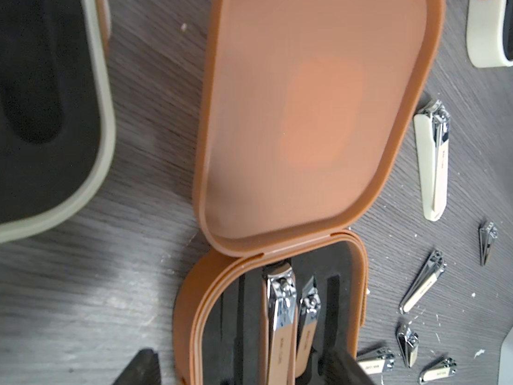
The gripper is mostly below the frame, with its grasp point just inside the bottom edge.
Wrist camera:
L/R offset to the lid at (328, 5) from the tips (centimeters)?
3.1 cm right
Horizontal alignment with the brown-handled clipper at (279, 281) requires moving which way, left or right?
Right
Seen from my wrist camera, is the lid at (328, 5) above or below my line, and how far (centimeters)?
9.3 cm up
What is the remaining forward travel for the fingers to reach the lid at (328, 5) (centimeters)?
5.3 cm
